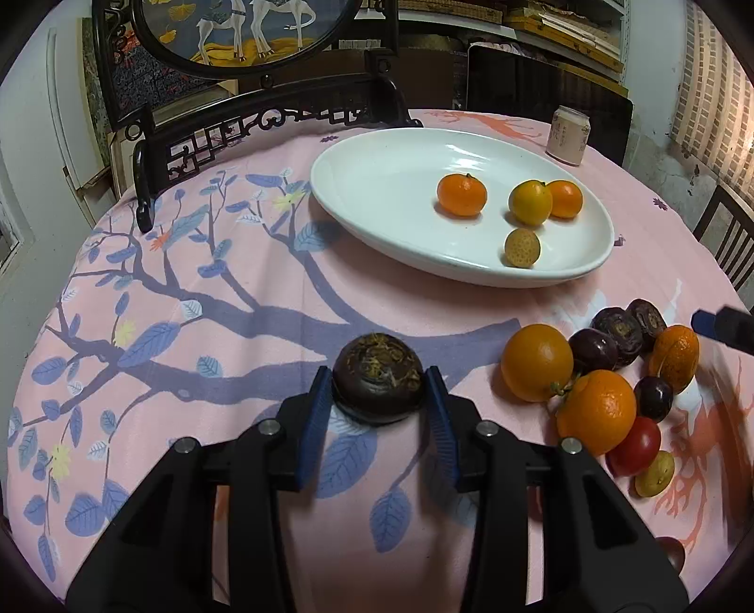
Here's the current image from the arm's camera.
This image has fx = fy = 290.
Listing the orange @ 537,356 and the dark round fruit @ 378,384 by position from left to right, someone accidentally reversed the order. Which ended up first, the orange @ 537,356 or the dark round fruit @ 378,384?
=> the orange
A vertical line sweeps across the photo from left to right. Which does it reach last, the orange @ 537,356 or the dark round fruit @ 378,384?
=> the orange
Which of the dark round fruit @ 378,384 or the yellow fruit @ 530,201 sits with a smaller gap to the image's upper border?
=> the yellow fruit
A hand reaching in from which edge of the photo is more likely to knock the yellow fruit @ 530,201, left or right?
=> right
